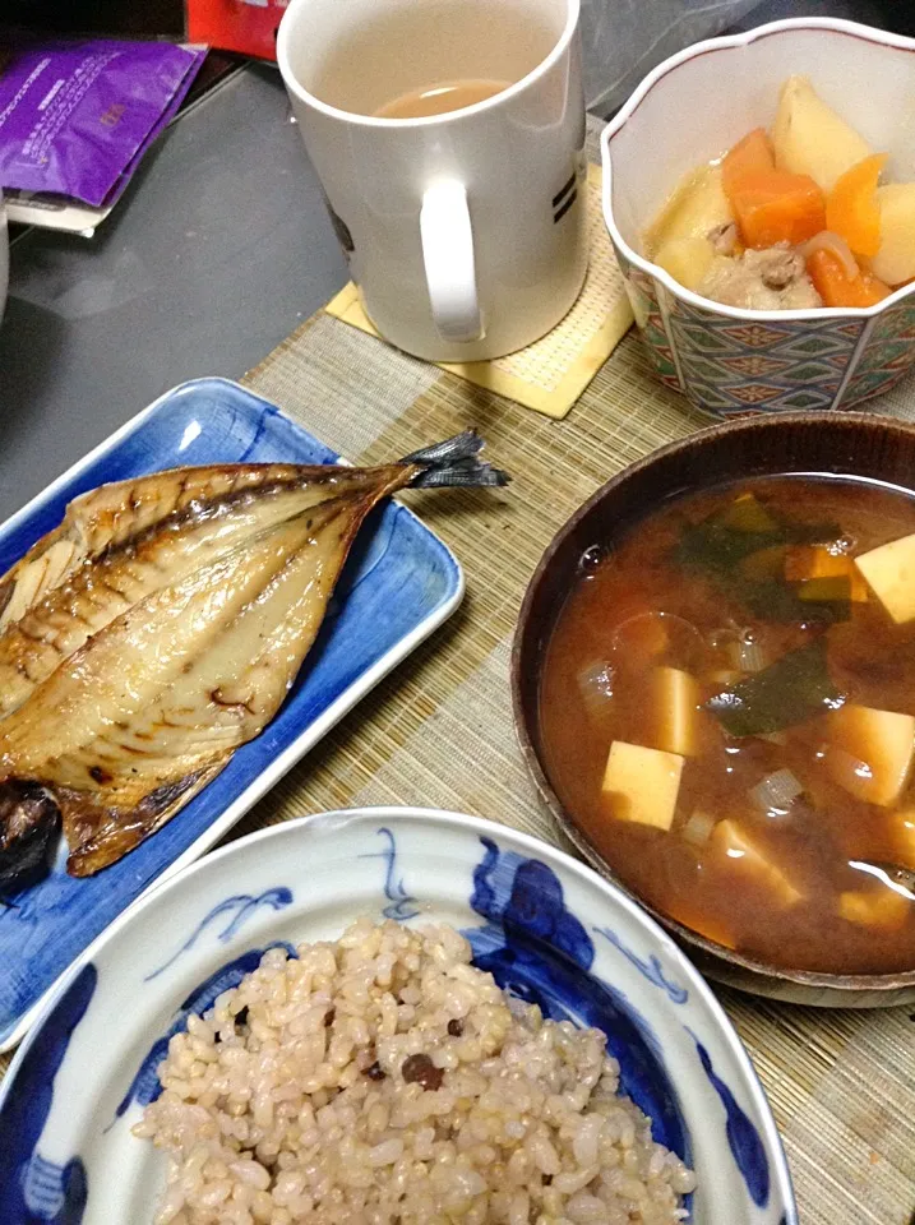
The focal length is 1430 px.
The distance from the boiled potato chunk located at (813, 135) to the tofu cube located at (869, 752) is 19 cm.
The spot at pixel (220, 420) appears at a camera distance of 48 cm.
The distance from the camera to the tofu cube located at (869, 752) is 37 cm.
